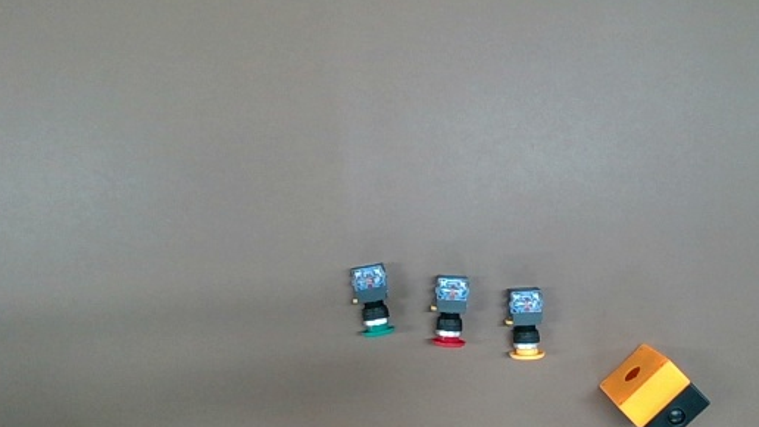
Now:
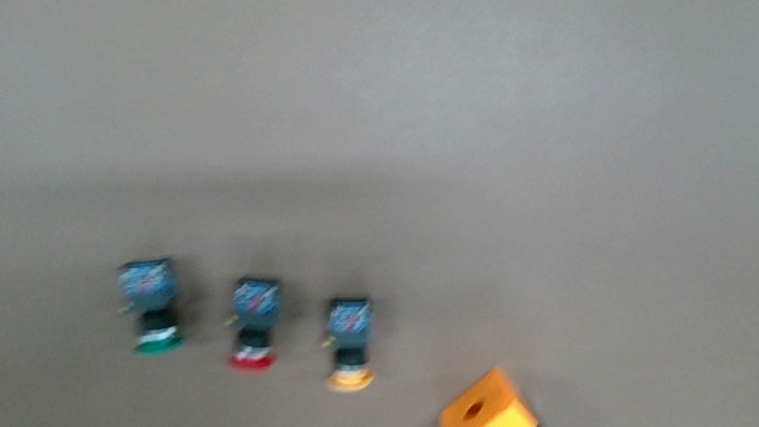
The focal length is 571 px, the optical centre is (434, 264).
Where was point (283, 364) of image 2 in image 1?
[471, 343]
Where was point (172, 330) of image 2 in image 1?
[385, 320]
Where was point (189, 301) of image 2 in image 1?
[397, 296]
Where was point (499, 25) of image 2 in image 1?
[630, 67]
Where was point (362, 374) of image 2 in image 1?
[536, 349]
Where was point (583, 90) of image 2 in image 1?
[700, 110]
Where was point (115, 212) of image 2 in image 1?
[345, 229]
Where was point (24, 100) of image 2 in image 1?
[286, 151]
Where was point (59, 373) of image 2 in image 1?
[300, 357]
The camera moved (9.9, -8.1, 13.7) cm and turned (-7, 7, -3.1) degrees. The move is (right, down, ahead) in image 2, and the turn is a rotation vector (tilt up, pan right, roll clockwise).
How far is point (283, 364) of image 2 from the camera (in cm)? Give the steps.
Match in image 1: (471, 343)
Lens distortion: small
With the camera's turn undone = (471, 343) rotated by (7, -7, 3.1) degrees = (399, 273)
Parallax in x = 399 - 283 = 116 px
Pixels from centre = 399 - 434 = -35 px
Depth = (focal length · move right - pixels from centre · move ahead) / parallax = (571 · 9.9 - (-35) · 13.7) / 116 = (5652.9 - (-479.5)) / 116 = 6132.4 / 116 = 52.9 cm
